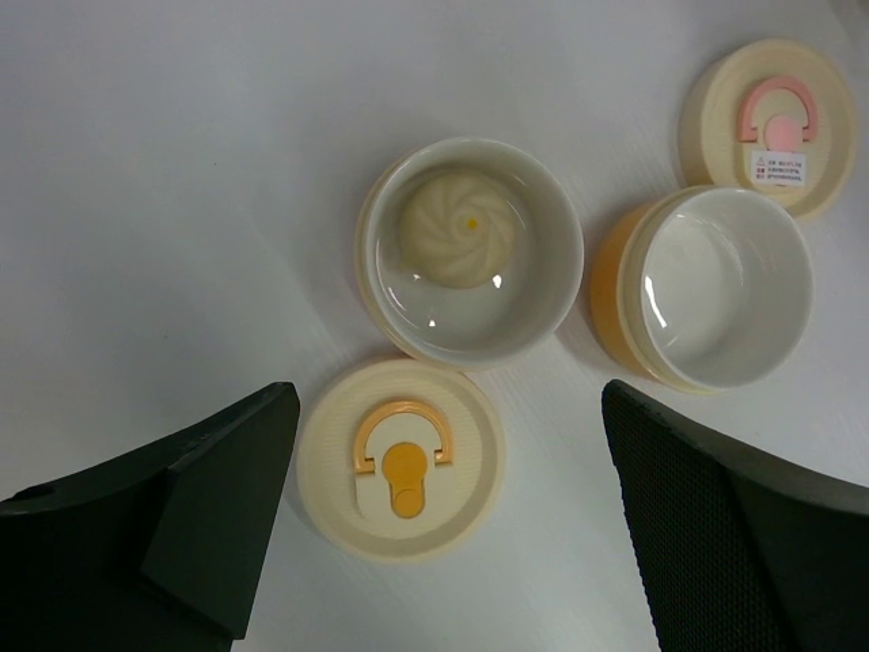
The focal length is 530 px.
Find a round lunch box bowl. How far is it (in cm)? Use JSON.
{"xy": [478, 326], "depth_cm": 29.7}
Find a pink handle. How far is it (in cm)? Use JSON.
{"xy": [782, 82], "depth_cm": 32.2}
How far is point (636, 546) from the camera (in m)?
0.123
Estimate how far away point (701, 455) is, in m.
0.090
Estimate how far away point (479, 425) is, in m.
0.298
